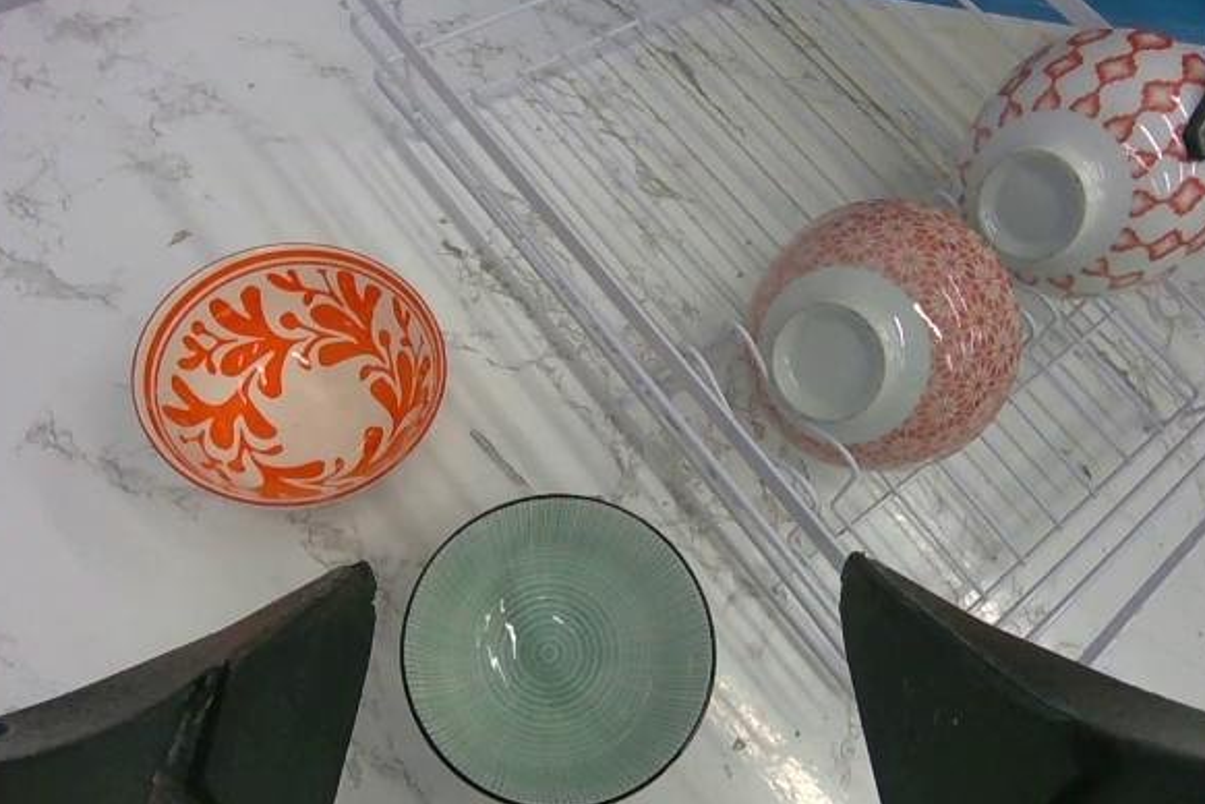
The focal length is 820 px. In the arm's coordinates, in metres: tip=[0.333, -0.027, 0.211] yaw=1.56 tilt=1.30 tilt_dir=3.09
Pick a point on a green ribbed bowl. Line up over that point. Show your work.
Green ribbed bowl: pixel (557, 626)
Where the gripper would land: (552, 717)
Offset right in the picture ≈ 0.002 m
Offset up in the picture ≈ 0.037 m
Picture right, in the arm's axes = (cos(yaw), sin(yaw)) = (cos(1.56), sin(1.56)) = (0.011, 1.000)
Picture up, in the arm's axes = (-sin(yaw), cos(yaw)) = (-1.000, 0.011)
Move = offset right × picture right + offset up × picture up = 0.002 × (0.011, 1.000) + 0.037 × (-1.000, 0.011) = (-0.037, 0.002) m
New position = tip + move = (0.333, -0.027) + (-0.037, 0.002) = (0.296, -0.025) m
Distance to move = √((-0.037)² + 0.002²) = 0.037 m
Already lined up (within 0.02 m)? 0.037 ≥ 0.02, so no
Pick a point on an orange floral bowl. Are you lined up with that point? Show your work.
Orange floral bowl: pixel (292, 363)
Where the gripper would land: (552, 717)
Offset right in the picture ≈ -0.118 m
Offset up in the picture ≈ 0.147 m
Picture right, in the arm's axes = (cos(yaw), sin(yaw)) = (cos(1.56), sin(1.56)) = (0.011, 1.000)
Picture up, in the arm's axes = (-sin(yaw), cos(yaw)) = (-1.000, 0.011)
Move = offset right × picture right + offset up × picture up = -0.118 × (0.011, 1.000) + 0.147 × (-1.000, 0.011) = (-0.148, -0.116) m
New position = tip + move = (0.333, -0.027) + (-0.148, -0.116) = (0.185, -0.143) m
Distance to move = √((-0.148)² + (-0.116)²) = 0.188 m
Lined up (within 0.02 m)? 0.188 ≥ 0.02, so no
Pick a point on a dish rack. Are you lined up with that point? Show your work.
Dish rack: pixel (640, 135)
Where the gripper would land: (552, 717)
Offset right in the picture ≈ 0.043 m
Offset up in the picture ≈ 0.323 m
Picture right, in the arm's axes = (cos(yaw), sin(yaw)) = (cos(1.56), sin(1.56)) = (0.011, 1.000)
Picture up, in the arm's axes = (-sin(yaw), cos(yaw)) = (-1.000, 0.011)
Move = offset right × picture right + offset up × picture up = 0.043 × (0.011, 1.000) + 0.323 × (-1.000, 0.011) = (-0.323, 0.047) m
New position = tip + move = (0.333, -0.027) + (-0.323, 0.047) = (0.010, 0.020) m
Distance to move = √((-0.323)² + 0.047²) = 0.326 m
Lined up (within 0.02 m)? 0.326 ≥ 0.02, so no
